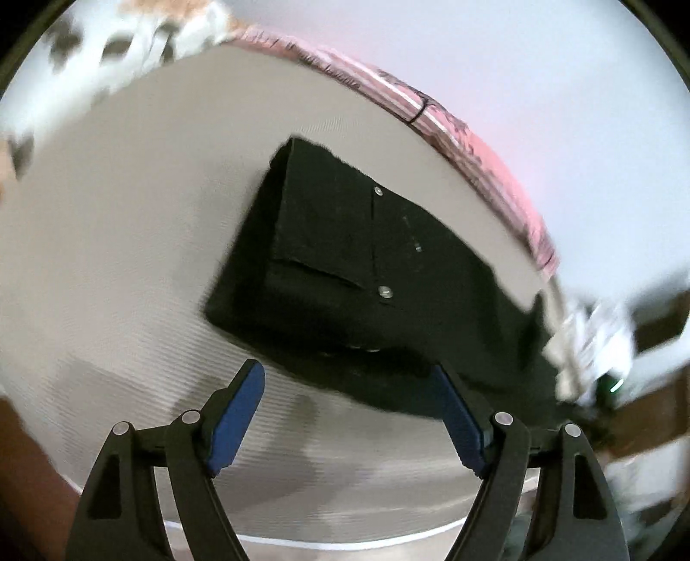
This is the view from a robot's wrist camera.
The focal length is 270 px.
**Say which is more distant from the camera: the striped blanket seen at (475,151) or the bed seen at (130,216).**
striped blanket

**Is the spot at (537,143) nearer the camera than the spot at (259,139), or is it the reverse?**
spot at (259,139)

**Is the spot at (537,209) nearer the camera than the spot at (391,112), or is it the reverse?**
spot at (391,112)

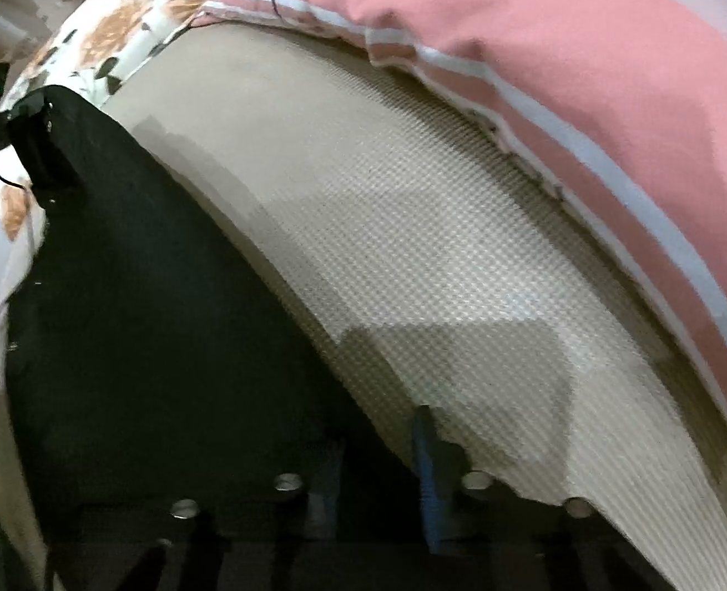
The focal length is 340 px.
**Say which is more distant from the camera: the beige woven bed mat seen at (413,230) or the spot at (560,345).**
beige woven bed mat seen at (413,230)

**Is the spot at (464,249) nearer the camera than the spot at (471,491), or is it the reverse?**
spot at (471,491)

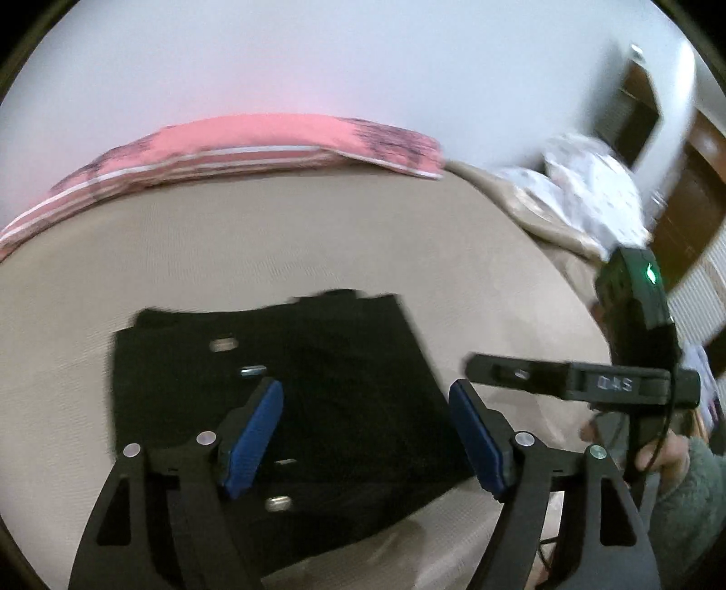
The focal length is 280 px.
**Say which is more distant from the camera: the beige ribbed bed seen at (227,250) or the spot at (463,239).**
spot at (463,239)

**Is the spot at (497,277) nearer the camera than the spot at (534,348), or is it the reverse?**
spot at (534,348)

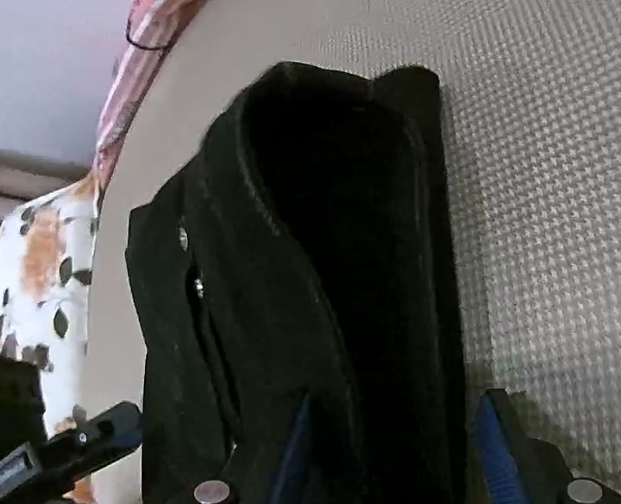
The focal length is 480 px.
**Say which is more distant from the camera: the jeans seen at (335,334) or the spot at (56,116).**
spot at (56,116)

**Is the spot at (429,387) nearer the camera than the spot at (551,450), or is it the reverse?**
spot at (551,450)

